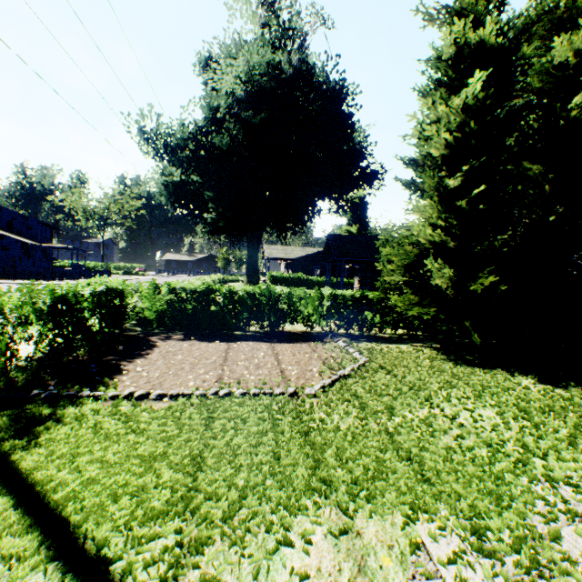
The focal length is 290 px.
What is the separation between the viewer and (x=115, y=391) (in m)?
5.51

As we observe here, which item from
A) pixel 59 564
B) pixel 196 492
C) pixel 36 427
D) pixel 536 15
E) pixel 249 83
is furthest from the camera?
pixel 249 83

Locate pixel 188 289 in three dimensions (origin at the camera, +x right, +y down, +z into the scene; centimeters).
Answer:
(-366, -5, 1042)

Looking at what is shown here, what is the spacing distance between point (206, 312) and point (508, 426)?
9.02 meters

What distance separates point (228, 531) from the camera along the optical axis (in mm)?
2717

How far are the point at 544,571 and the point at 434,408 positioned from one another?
3.00 meters

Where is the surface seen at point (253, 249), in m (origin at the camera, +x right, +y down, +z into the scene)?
(-4.02, -4.41, 31.00)

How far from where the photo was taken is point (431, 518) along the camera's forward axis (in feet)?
9.61

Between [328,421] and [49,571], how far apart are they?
358 centimetres

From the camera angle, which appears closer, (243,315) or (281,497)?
(281,497)

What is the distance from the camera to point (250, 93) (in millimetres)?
18812

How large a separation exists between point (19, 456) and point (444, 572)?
4.68m

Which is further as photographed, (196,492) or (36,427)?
(36,427)

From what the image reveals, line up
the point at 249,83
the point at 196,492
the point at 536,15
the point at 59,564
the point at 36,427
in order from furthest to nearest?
1. the point at 249,83
2. the point at 536,15
3. the point at 36,427
4. the point at 196,492
5. the point at 59,564

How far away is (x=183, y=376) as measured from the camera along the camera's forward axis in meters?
6.45

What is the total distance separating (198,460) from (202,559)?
1262mm

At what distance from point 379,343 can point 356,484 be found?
7.55 meters

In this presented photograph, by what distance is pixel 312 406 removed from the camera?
5.24 metres

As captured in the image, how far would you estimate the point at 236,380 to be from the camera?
6.40 meters

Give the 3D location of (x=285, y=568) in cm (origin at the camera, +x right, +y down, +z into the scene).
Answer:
(-5, 229, 240)

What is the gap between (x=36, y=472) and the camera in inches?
129

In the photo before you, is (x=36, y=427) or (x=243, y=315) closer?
(x=36, y=427)

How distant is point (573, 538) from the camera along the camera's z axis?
2.82 meters
